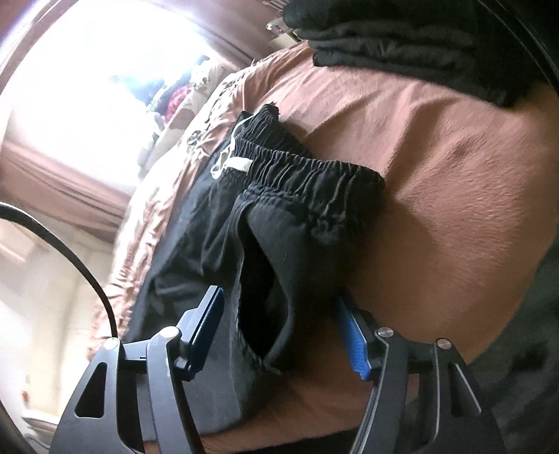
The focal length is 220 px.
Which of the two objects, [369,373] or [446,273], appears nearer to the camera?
[369,373]

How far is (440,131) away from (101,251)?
6.853 feet

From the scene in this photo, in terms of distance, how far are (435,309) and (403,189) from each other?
0.287 ft

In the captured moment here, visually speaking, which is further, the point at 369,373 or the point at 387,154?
the point at 387,154

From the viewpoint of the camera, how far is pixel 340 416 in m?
0.111

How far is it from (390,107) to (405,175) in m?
0.082

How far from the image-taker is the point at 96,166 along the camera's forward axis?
120.6 cm

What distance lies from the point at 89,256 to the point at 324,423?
194.8cm

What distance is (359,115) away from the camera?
0.187 m

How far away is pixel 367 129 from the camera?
0.584 feet

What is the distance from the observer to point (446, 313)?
98 mm

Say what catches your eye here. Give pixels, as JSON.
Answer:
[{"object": "white drawstring", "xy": [227, 161]}, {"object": "bedspread", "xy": [454, 174]}, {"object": "gathered elastic waistband", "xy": [307, 171]}]

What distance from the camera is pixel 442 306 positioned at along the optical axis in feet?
0.333

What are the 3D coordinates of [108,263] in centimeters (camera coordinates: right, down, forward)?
(-138.5, 22.3, 141.4)

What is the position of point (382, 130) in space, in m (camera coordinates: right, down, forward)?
(0.094, -0.095, 0.167)

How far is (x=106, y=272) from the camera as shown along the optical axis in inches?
52.29

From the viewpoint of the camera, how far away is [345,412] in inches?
4.35
